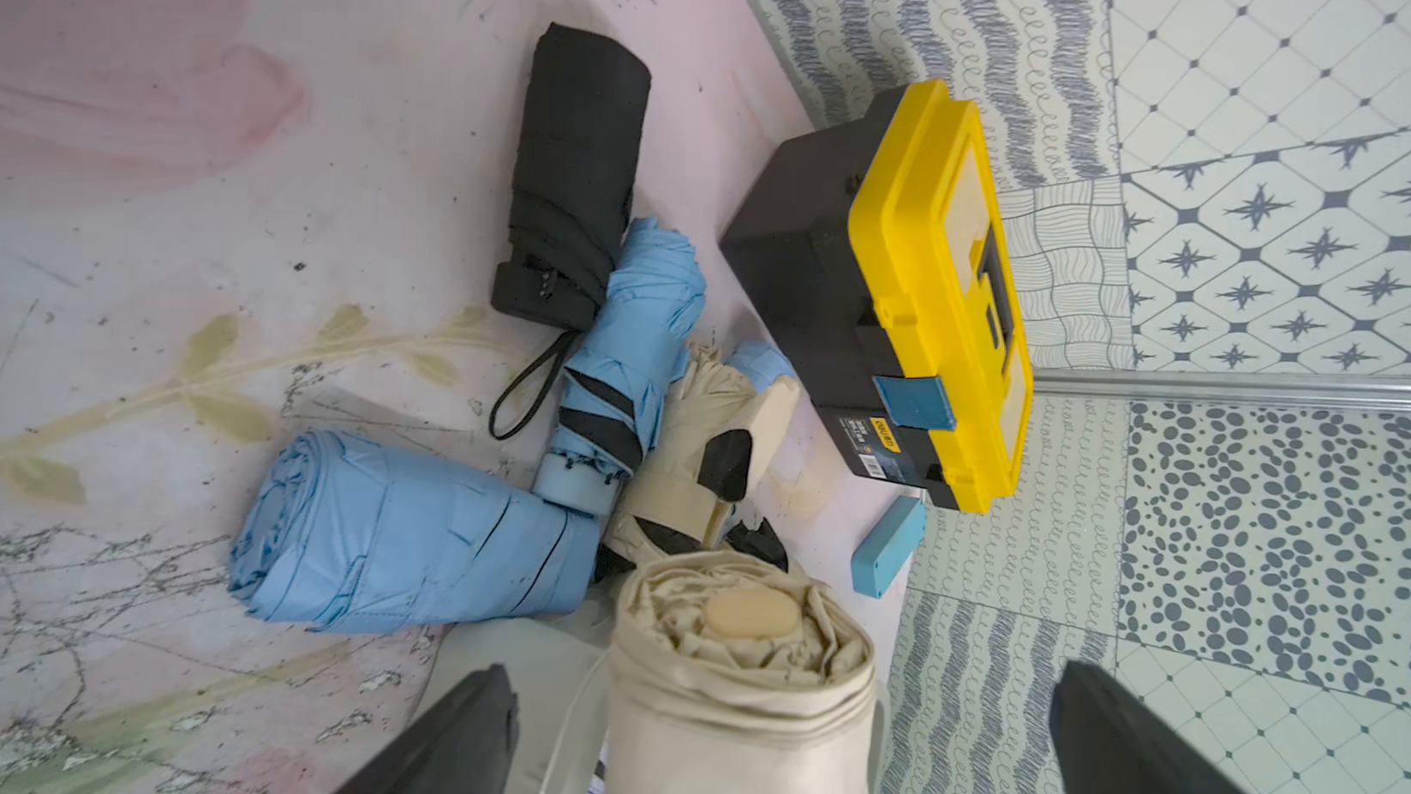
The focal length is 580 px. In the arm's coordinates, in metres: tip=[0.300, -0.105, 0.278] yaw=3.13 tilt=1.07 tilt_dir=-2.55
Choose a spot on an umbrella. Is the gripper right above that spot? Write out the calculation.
Umbrella: pixel (738, 748)
Going straight down, the gripper lands at: (296, 539)
Gap right in the image ≈ 0.013 m
Gap up in the image ≈ -0.019 m
Image right, in the arm's axes = (cos(yaw), sin(yaw)) = (cos(3.13), sin(3.13)) = (-1.000, 0.012)
Image up, in the arm's axes = (-sin(yaw), cos(yaw)) = (-0.012, -1.000)
Move = gap right × image right + gap up × image up = 0.013 × (-1.000, 0.012) + (-0.019) × (-0.012, -1.000) = (-0.013, 0.019) m
Target = tip + move = (0.300, -0.105) + (-0.013, 0.019) = (0.287, -0.086) m
Distance to move = √((-0.013)² + 0.019²) = 0.023 m
Lined up (within 0.02 m)? 0.023 ≥ 0.02, so no
